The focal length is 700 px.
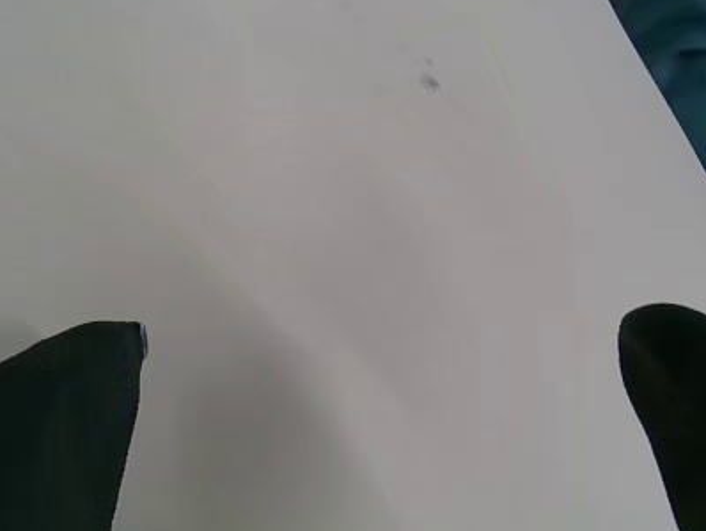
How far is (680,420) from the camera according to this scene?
83 millimetres

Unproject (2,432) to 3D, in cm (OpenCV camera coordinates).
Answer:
(-3.3, 1.6, 6.5)

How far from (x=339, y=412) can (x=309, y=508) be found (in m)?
0.02

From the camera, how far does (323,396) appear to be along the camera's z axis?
14.5cm

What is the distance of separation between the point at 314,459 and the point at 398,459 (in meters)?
0.02

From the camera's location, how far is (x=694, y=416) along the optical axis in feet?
0.26

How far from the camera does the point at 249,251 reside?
0.16 metres

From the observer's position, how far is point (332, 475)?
5.34 inches

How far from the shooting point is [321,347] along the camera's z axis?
0.501ft

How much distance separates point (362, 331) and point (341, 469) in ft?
0.12

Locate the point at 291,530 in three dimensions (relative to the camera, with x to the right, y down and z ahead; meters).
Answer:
(-0.011, 0.047, 0.122)

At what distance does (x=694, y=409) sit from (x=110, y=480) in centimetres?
7.1

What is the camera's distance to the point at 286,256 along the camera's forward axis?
0.16 meters

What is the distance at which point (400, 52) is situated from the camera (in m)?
0.24

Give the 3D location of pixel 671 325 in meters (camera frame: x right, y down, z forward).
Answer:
(0.041, 0.008, 0.089)

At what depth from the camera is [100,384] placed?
0.272 feet
